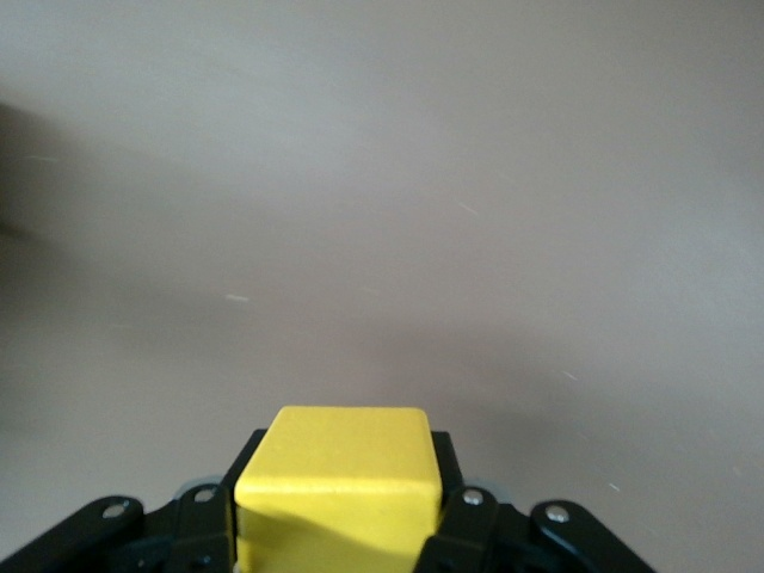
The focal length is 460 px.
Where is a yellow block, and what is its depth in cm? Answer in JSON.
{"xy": [338, 494], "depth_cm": 11.4}
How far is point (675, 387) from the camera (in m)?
0.35
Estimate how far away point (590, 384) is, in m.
0.36
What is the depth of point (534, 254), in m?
0.35
